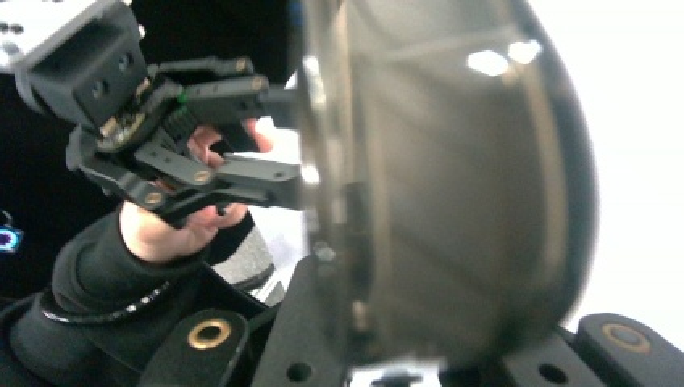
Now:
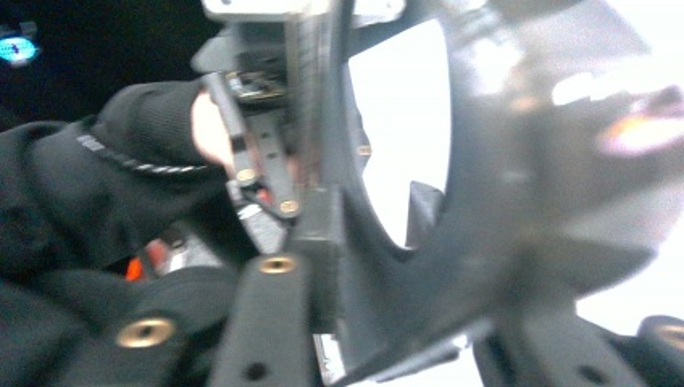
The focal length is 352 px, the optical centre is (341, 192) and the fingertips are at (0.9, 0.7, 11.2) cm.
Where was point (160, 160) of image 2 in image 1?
[127, 301]
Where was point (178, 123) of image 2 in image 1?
[123, 263]
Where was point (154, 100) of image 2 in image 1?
[94, 254]
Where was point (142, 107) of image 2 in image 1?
[84, 267]
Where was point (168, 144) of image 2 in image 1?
[125, 284]
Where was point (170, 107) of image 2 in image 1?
[108, 253]
